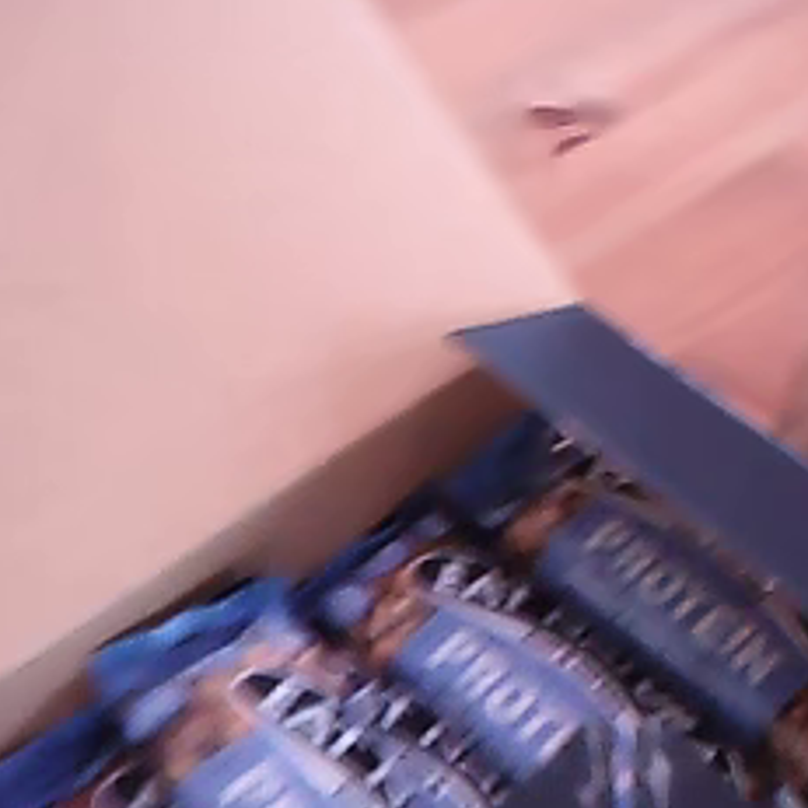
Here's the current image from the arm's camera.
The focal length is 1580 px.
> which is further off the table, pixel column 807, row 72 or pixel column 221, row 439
Pixel column 221, row 439
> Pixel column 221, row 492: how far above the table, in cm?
9.0 centimeters
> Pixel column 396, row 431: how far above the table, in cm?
8.2 centimeters
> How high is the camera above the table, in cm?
34.6 centimeters
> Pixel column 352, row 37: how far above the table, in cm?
12.7 centimeters
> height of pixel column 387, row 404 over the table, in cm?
8.8 centimeters
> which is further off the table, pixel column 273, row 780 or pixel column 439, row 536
Pixel column 273, row 780
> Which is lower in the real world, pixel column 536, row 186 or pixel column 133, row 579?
Pixel column 536, row 186
